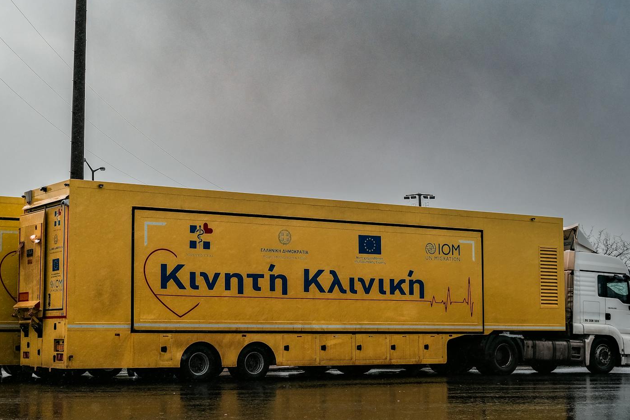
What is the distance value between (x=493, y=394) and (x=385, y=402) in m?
2.59

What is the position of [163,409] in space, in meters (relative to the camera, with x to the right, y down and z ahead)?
(-2.10, 2.77, 12.07)

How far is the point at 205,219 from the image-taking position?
18.1m

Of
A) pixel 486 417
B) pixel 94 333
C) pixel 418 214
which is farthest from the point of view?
pixel 418 214

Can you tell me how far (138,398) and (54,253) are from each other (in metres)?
4.34

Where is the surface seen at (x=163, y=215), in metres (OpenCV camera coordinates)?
(-3.03, 0.11, 17.57)

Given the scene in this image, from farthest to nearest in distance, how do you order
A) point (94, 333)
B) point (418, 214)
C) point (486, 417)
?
point (418, 214)
point (94, 333)
point (486, 417)

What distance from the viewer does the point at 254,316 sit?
60.7 ft

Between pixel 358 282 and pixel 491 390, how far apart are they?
15.6ft

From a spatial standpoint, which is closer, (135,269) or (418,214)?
(135,269)

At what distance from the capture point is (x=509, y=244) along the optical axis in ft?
73.8

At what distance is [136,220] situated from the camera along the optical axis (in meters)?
17.3

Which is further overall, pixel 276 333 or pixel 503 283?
pixel 503 283

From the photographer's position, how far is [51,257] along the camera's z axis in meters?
17.0

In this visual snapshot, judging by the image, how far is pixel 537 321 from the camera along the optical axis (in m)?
22.7

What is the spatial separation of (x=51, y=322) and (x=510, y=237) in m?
11.6

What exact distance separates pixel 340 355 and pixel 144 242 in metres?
5.23

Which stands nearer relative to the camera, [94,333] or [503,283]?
[94,333]

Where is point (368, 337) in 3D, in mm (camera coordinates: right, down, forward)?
(1201, 2894, 20020)

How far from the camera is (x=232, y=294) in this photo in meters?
18.3

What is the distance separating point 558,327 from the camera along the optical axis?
75.1ft

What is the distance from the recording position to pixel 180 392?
594 inches

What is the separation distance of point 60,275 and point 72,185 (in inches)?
67.9
